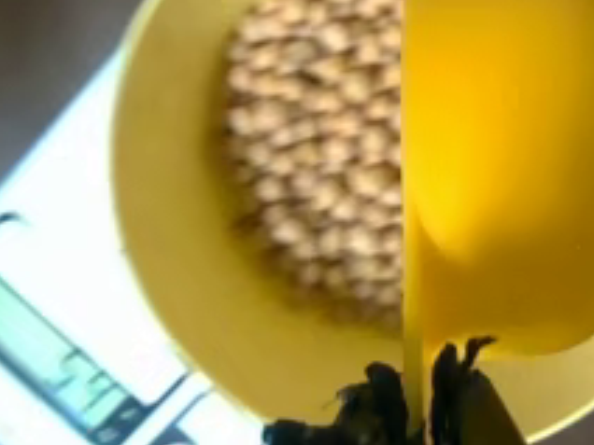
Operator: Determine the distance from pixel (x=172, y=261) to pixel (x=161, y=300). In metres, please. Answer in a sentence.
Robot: The direct distance between pixel (x=172, y=261) and pixel (x=161, y=300) works out to 0.009 m.
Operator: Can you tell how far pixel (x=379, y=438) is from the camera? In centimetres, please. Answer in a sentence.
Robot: The distance between the lens and pixel (x=379, y=438) is 8.6 cm.
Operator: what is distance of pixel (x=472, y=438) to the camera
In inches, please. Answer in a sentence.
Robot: From where the picture was taken, pixel (x=472, y=438) is about 3.0 in away.
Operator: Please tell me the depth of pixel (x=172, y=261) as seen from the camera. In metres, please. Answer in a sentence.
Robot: From the viewpoint of this photo, pixel (x=172, y=261) is 0.197 m away.
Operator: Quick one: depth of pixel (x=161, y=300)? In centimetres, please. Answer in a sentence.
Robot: Looking through the camera, pixel (x=161, y=300) is about 19.2 cm away.
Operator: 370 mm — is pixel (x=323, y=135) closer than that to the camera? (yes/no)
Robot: yes
